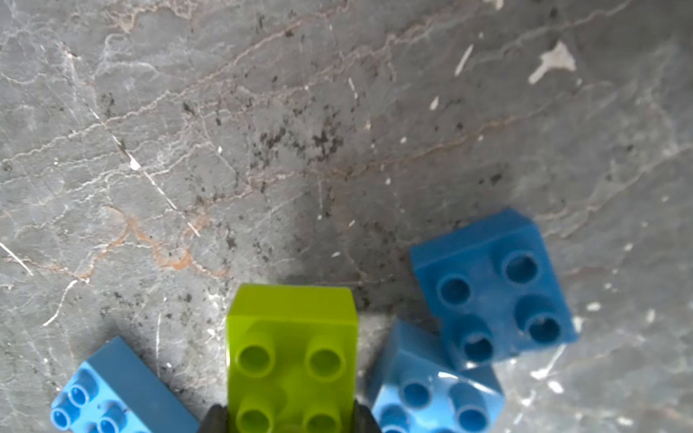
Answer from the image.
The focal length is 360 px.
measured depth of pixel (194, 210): 5 inches
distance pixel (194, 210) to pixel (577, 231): 5 inches
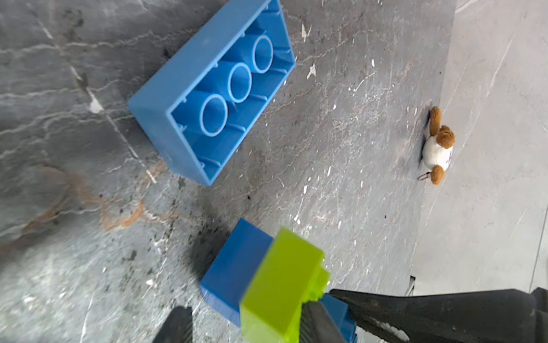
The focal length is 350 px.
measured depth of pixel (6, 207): 3 inches
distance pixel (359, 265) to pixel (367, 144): 5 inches
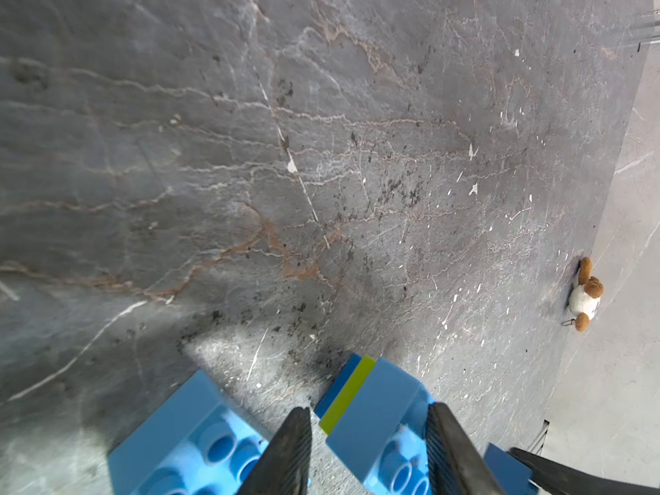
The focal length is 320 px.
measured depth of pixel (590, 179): 16 inches
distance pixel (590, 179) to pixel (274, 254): 19 inches
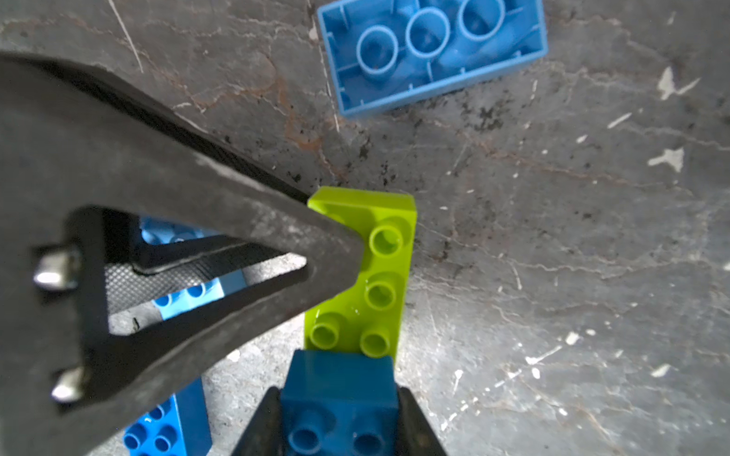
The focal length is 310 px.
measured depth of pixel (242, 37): 5 inches
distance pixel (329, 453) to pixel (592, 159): 5 inches
